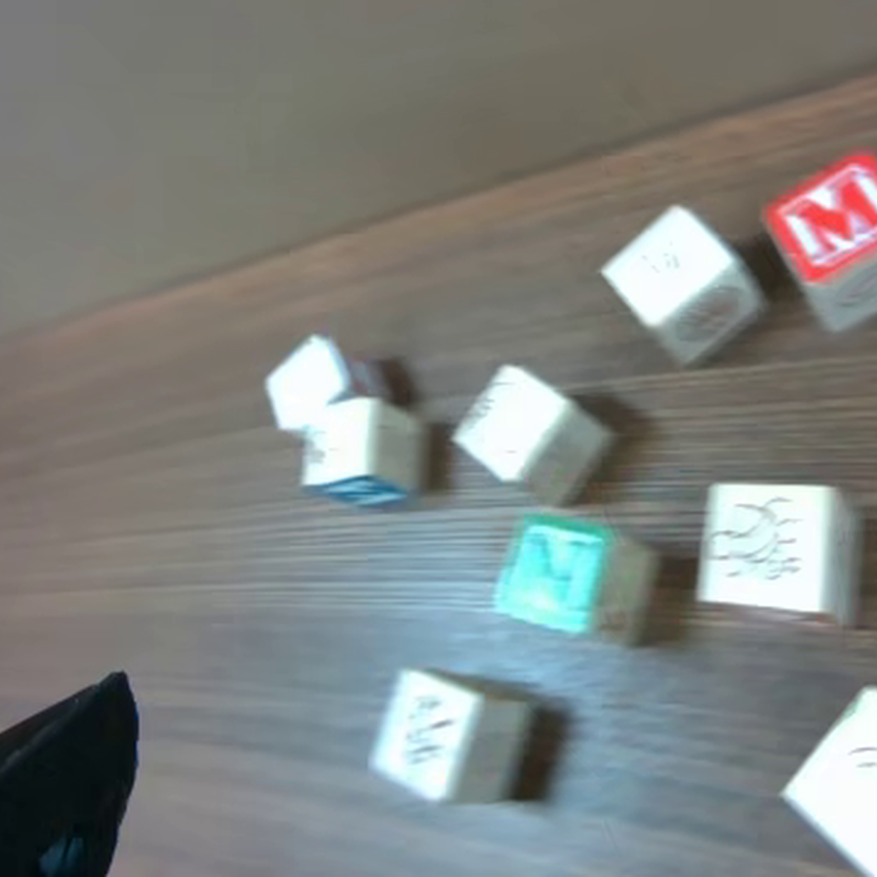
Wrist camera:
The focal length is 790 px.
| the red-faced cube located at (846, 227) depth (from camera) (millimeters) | 211 |
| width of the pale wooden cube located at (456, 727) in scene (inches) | 1.7 |
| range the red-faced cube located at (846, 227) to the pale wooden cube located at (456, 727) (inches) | 6.9 |
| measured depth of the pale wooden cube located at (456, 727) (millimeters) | 224 |
